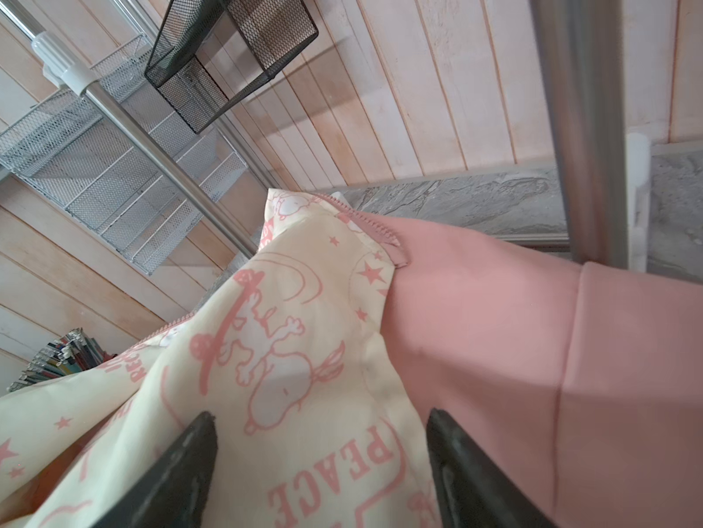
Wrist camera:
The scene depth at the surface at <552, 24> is 0.103 meters.
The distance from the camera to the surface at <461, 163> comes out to 0.480 meters.
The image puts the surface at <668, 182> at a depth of 0.291 meters.
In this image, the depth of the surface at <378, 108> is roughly 0.488 meters.
